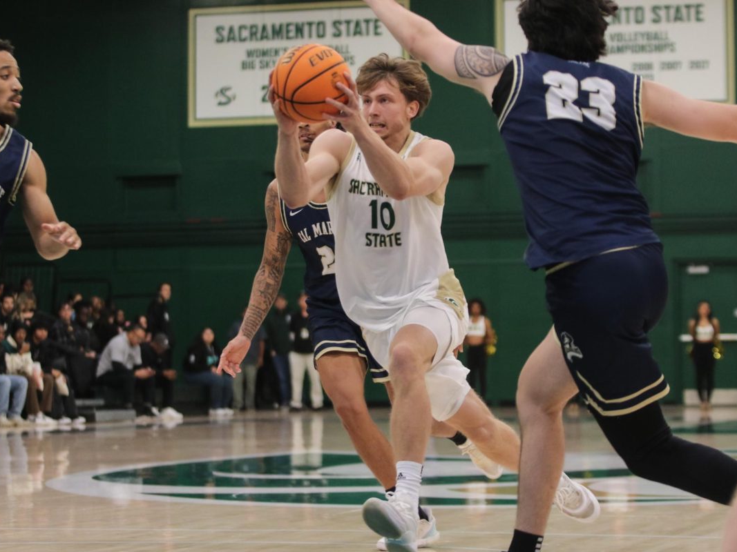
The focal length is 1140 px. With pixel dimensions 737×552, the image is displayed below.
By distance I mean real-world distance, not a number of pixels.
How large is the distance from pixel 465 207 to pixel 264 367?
4.92 meters

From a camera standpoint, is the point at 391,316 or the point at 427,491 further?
the point at 427,491

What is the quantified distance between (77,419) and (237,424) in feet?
7.52

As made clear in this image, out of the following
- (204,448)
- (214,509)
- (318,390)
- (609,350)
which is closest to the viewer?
(609,350)

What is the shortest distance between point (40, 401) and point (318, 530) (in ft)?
36.7

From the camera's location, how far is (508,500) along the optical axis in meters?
6.96

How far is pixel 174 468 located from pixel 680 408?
1266 cm

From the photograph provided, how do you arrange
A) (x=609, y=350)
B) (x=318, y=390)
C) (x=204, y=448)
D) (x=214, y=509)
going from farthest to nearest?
(x=318, y=390)
(x=204, y=448)
(x=214, y=509)
(x=609, y=350)

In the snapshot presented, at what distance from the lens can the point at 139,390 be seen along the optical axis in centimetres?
1868

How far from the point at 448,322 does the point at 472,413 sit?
0.53m

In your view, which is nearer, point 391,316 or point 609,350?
point 609,350

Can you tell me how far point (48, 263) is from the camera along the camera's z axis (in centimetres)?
2221

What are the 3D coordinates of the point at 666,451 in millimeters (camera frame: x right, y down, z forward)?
(934, 552, 3579)

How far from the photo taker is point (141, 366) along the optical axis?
17.9 m

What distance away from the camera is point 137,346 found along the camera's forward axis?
17.8 meters

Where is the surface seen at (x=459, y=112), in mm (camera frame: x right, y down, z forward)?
(1772, -3175, 22138)

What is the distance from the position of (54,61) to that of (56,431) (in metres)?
11.2

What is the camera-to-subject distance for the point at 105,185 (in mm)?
23041

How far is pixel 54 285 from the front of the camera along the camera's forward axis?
20726 mm

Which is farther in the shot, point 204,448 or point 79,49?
point 79,49

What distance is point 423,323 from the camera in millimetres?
4974

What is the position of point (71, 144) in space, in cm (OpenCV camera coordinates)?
(-607, -269, 2321)

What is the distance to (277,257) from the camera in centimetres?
625
